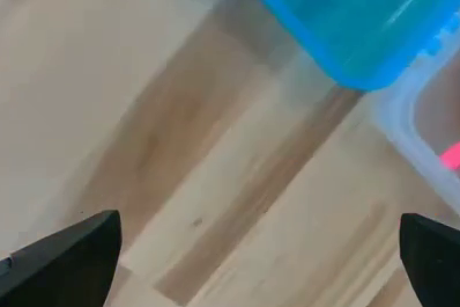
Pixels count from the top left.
- Hit the lid located at x=365, y=6 from its left side, as seen in the image: would it move toward the picture's middle?
= no
- A person stands in front of the camera, facing it. Which of their hands, right or left, is farther from the lid located at x=365, y=6?
= right
